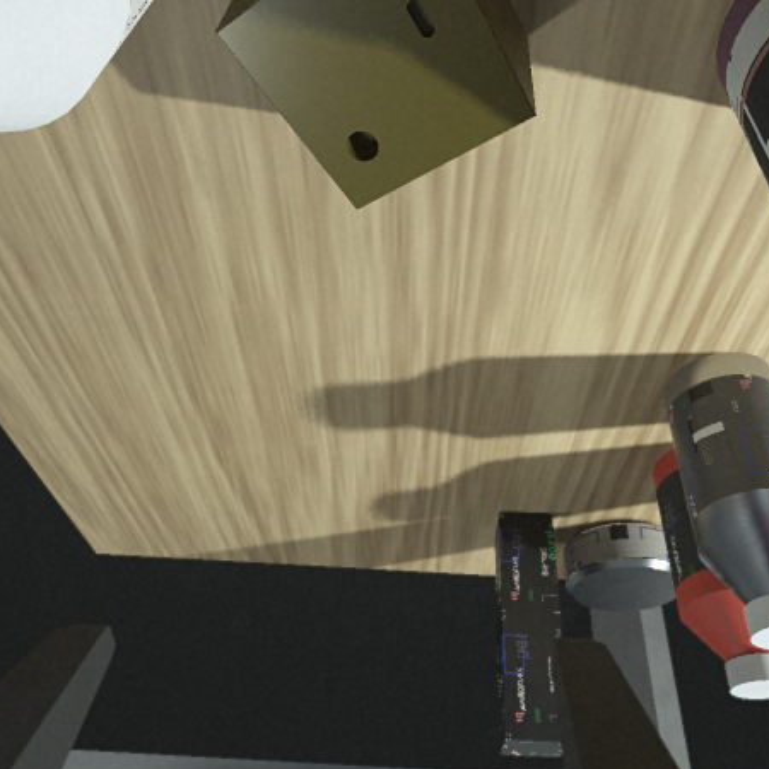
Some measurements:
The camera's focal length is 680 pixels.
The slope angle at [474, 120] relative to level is 0 degrees.
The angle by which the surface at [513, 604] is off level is 90 degrees.
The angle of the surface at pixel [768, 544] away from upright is 29 degrees.
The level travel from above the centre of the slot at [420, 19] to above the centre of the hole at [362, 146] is 1.6 inches.
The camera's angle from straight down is 50 degrees.
